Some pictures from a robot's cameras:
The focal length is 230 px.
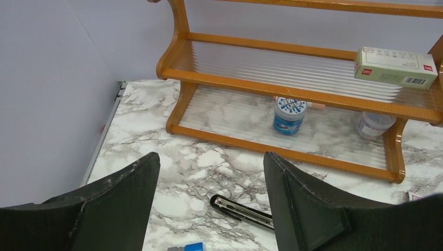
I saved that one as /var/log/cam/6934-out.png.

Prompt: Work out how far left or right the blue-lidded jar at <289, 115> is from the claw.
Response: The horizontal offset in the image from the tool tip to the blue-lidded jar at <289, 115> is 14.2cm to the right.

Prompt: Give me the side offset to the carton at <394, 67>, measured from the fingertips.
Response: Taken left-right from the claw, the carton at <394, 67> is located 28.9cm to the right.

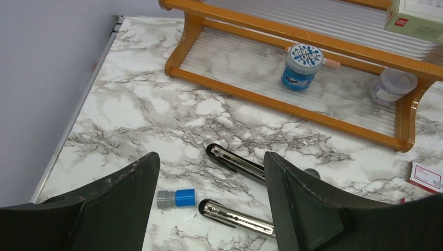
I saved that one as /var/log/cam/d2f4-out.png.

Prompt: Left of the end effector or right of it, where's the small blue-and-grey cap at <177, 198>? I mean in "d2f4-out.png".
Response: To reach the small blue-and-grey cap at <177, 198>, the hand has to go left.

